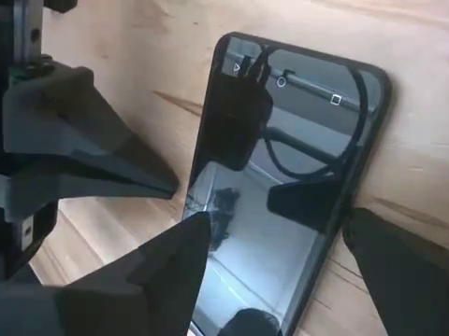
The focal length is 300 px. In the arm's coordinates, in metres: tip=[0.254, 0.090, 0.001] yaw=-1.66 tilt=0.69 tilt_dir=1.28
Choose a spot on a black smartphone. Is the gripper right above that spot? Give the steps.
Black smartphone: pixel (295, 108)
Going straight down, the gripper lands at: (291, 215)
Offset right in the image: about -0.001 m
Offset up in the image: about 0.039 m
Image right, in the arm's axes = (cos(yaw), sin(yaw)) = (cos(-1.66), sin(-1.66)) = (-0.089, -0.996)
Image up, in the arm's axes = (-sin(yaw), cos(yaw)) = (0.996, -0.089)
Move = offset right * image right + offset up * image up = -0.001 * (-0.089, -0.996) + 0.039 * (0.996, -0.089) = (0.039, -0.002) m
Goal = tip + move = (0.254, 0.090) + (0.039, -0.002) = (0.293, 0.088) m
Distance to move = sqrt(0.039^2 + (-0.002)^2) = 0.039 m
Lined up (within 0.02 m)? 0.039 >= 0.02, so no
